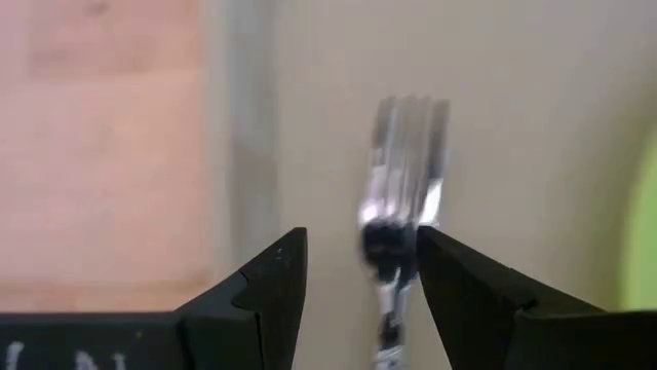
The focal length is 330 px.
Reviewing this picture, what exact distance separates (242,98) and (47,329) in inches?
4.24

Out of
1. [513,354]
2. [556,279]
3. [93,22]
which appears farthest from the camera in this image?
[93,22]

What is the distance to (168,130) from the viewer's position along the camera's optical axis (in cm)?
13.7

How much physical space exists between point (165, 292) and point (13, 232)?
0.07 metres

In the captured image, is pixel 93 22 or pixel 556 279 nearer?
pixel 556 279

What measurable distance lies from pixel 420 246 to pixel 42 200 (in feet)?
0.50

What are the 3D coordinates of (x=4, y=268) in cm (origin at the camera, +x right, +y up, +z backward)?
(-13.5, -3.3, -13.6)

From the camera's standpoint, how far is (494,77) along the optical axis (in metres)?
0.13

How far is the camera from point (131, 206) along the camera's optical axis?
135 millimetres

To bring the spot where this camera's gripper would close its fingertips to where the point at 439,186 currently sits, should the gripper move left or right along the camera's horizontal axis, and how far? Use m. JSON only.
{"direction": "right", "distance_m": 0.031}

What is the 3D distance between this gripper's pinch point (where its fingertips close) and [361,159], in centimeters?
3.7

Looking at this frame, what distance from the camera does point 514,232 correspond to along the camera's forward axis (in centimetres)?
12.5

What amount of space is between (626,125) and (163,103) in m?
0.18

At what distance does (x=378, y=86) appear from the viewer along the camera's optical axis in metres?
0.13

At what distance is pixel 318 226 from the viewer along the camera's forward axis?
0.13m

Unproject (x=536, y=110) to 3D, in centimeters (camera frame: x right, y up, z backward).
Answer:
(8.0, 3.0, -12.9)

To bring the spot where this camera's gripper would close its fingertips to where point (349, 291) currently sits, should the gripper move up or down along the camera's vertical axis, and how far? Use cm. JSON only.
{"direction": "down", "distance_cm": 2.1}

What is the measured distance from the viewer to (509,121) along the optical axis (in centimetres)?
12.9

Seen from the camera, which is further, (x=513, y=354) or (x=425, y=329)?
(x=425, y=329)

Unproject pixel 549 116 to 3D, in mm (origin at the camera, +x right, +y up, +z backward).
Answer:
(85, 28, -128)

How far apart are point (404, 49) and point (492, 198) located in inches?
2.68

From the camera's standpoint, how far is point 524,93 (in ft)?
0.42

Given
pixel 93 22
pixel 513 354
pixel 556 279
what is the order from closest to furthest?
1. pixel 513 354
2. pixel 556 279
3. pixel 93 22

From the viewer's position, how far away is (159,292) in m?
0.13

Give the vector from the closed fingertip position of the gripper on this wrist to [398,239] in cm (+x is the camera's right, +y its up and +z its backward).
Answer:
(1.5, 0.0, -1.2)

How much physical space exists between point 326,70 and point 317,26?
0.062 feet
